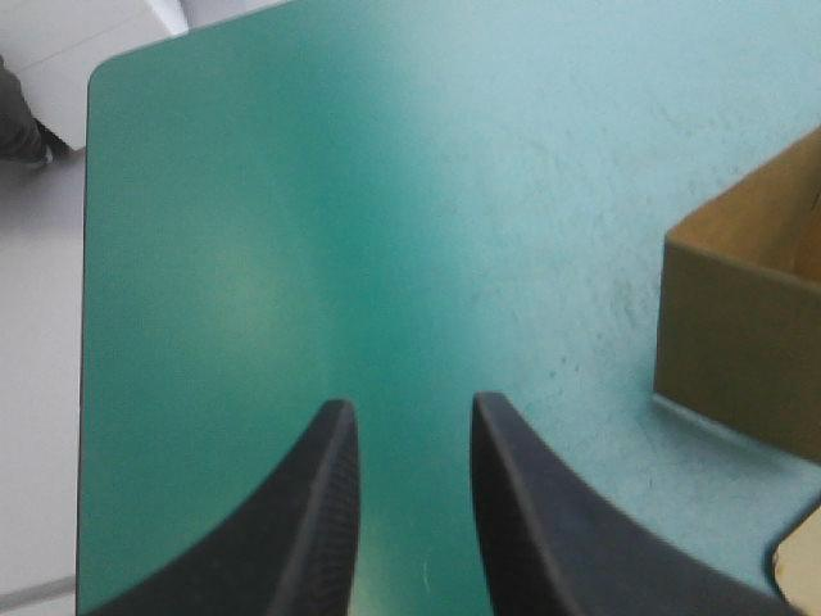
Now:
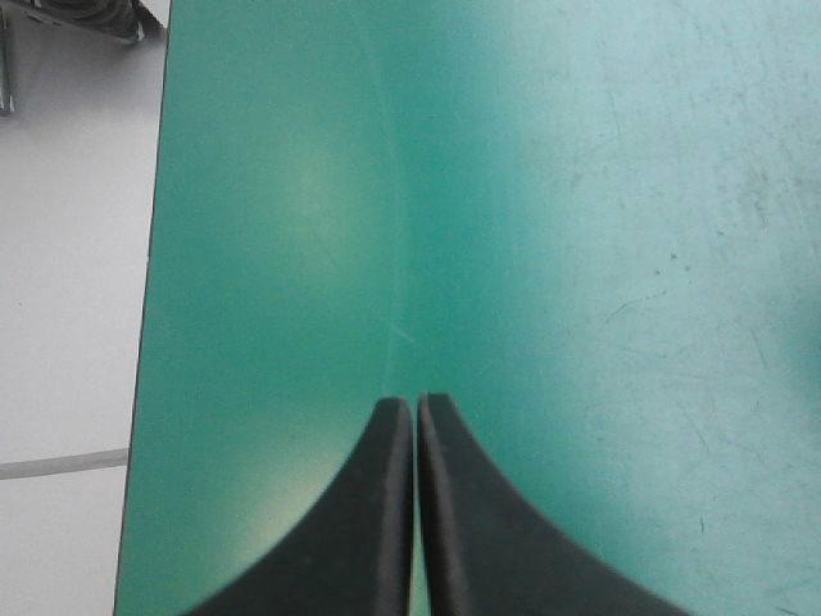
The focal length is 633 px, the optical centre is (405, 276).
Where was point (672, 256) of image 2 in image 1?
[563, 359]
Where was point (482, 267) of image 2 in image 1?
[405, 384]
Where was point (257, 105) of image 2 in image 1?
[183, 251]
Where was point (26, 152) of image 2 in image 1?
out of view
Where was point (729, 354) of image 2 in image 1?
[620, 442]
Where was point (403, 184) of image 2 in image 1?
[326, 314]
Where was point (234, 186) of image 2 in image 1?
[166, 329]
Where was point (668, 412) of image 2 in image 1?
hidden
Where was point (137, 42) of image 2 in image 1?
[47, 165]
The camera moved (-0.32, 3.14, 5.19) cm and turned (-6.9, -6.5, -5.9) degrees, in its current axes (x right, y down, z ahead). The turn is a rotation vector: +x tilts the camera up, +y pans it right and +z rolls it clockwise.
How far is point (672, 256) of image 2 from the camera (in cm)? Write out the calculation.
Match in image 1: (563, 359)
Lens distortion: small
With the camera's turn undone = (563, 359) rotated by (6.9, 6.5, 5.9) degrees = (634, 304)
Parallax in y = 304 − 256 = 48 px
Pixels from centre = 304 − 276 = 28 px
Depth = (focal length × move down − pixels from centre × move ahead) ÷ parallax = (633 × 3.14 − 28 × 5.19) ÷ 48 = (1987.62 − 145.32) ÷ 48 = 1842.3 ÷ 48 = 38.4 cm
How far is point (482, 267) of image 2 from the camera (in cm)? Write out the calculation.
Match in image 1: (405, 384)
Lens distortion: small
With the camera's turn undone = (405, 384) rotated by (6.9, 6.5, 5.9) degrees = (469, 310)
Parallax in y = 310 − 267 = 43 px
Pixels from centre = 310 − 276 = 34 px
Depth = (focal length × move down − pixels from centre × move ahead) ÷ parallax = (633 × 3.14 − 34 × 5.19) ÷ 43 = (1987.62 − 176.46) ÷ 43 = 1811.16 ÷ 43 = 42.1 cm
